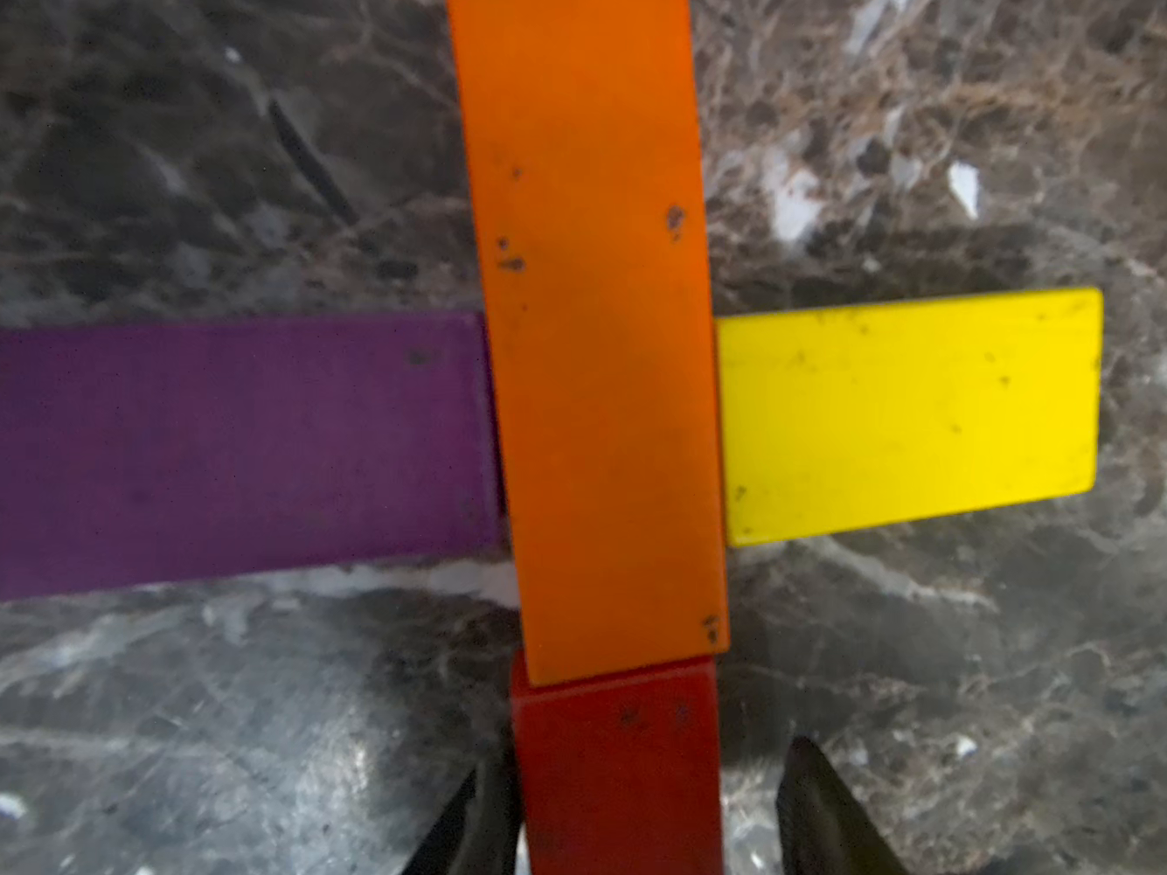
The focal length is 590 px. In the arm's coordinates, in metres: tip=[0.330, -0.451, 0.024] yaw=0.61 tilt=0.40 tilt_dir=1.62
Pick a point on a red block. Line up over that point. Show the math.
Red block: at (619, 796)
Where the gripper would land: (640, 765)
Offset right in the picture ≈ -0.006 m
Offset up in the picture ≈ 0.004 m
Picture right, in the arm's axes = (cos(yaw), sin(yaw)) = (cos(0.61), sin(0.61)) = (0.820, 0.573)
Picture up, in the arm's axes = (-sin(yaw), cos(yaw)) = (-0.573, 0.820)
Move = offset right × picture right + offset up × picture up = -0.006 × (0.820, 0.573) + 0.004 × (-0.573, 0.820) = (-0.007, 0.000) m
New position = tip + move = (0.330, -0.451) + (-0.007, 0.000) = (0.323, -0.451) m
Distance to move = √((-0.007)² + 0.000²) = 0.007 m
Already lined up (within 0.02 m)? 0.007 < 0.02, so yes
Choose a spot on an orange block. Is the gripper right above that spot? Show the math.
Orange block: at (587, 286)
Where the gripper would land: (640, 765)
Offset right in the picture ≈ -0.009 m
Offset up in the picture ≈ 0.070 m
Picture right, in the arm's axes = (cos(yaw), sin(yaw)) = (cos(0.61), sin(0.61)) = (0.820, 0.573)
Picture up, in the arm's axes = (-sin(yaw), cos(yaw)) = (-0.573, 0.820)
Move = offset right × picture right + offset up × picture up = -0.009 × (0.820, 0.573) + 0.070 × (-0.573, 0.820) = (-0.047, 0.052) m
New position = tip + move = (0.330, -0.451) + (-0.047, 0.052) = (0.283, -0.399) m
Distance to move = √((-0.047)² + 0.052²) = 0.070 m
Lined up (within 0.02 m)? 0.070 ≥ 0.02, so no
